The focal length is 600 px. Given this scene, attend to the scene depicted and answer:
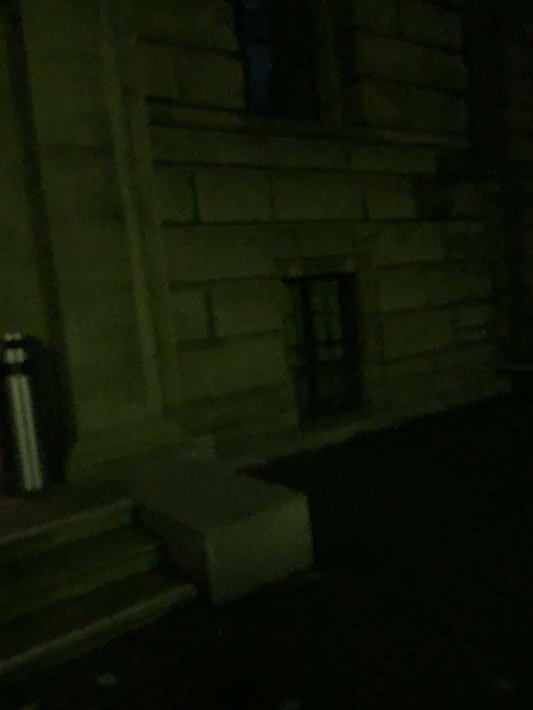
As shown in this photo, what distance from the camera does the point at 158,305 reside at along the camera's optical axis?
4.98 meters

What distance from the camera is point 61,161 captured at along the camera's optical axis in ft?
13.8

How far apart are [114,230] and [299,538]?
2.56 metres

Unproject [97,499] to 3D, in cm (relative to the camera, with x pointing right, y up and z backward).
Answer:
(-102, -92, -365)

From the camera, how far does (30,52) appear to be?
163 inches

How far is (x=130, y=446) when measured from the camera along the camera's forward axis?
4520 millimetres

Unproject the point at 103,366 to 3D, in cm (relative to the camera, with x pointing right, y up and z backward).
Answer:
(-118, -14, -438)

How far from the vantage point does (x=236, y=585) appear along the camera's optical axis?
123 inches

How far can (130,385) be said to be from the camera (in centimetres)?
460

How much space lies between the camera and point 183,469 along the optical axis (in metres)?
4.03

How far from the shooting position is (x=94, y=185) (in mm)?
4340

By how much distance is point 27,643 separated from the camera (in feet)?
8.96

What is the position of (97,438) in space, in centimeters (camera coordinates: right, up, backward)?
(-121, -65, -432)

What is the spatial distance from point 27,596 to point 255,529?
117cm
